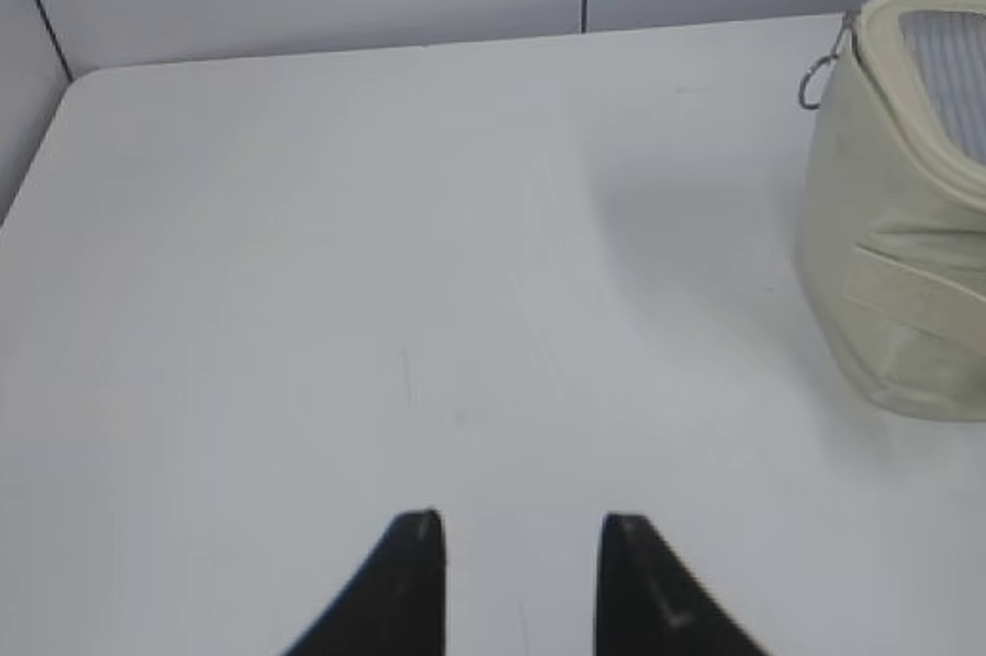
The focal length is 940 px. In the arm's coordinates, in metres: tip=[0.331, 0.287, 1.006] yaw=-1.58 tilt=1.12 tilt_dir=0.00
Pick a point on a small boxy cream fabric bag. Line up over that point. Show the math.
Small boxy cream fabric bag: pixel (960, 223)
Going straight down, the gripper lands: below the image
Error right in the image ≈ 0.171 m
Error up in the image ≈ 0.220 m
Image right, in the arm's axes = (cos(yaw), sin(yaw)) = (cos(-1.58), sin(-1.58)) = (-0.009, -1.000)
Image up, in the arm's axes = (-sin(yaw), cos(yaw)) = (1.000, -0.009)
Move = error right · image right + error up · image up = 0.171 · (-0.009, -1.000) + 0.220 · (1.000, -0.009) = (0.218, -0.173) m
Goal = tip + move = (0.331, 0.287) + (0.218, -0.173) = (0.549, 0.114) m
Length of the move = √(0.218² + (-0.173)²) = 0.278 m
Lined up already (within 0.02 m)? 0.278 ≥ 0.02, so no
